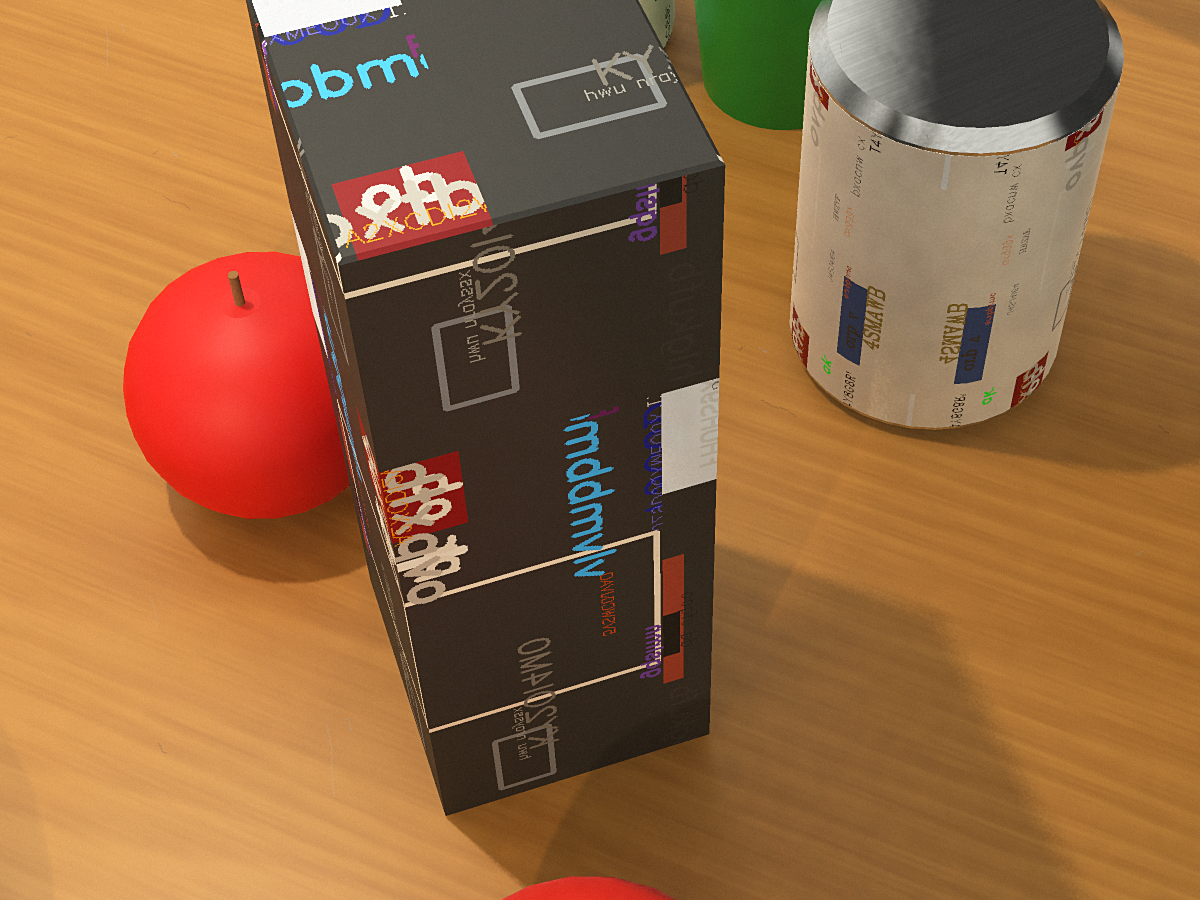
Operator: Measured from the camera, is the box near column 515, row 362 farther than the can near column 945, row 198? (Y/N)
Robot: N
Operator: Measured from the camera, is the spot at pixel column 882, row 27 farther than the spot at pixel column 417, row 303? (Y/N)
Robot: Y
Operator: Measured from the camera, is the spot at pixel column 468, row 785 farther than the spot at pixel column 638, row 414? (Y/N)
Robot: Y
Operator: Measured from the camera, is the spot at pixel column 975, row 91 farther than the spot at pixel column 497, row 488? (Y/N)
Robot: Y
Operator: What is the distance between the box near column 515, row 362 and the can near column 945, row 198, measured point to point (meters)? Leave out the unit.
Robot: 0.153
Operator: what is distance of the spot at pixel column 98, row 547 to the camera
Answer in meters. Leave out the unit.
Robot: 0.529
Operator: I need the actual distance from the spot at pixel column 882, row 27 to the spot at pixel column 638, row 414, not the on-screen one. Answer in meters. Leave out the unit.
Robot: 0.147
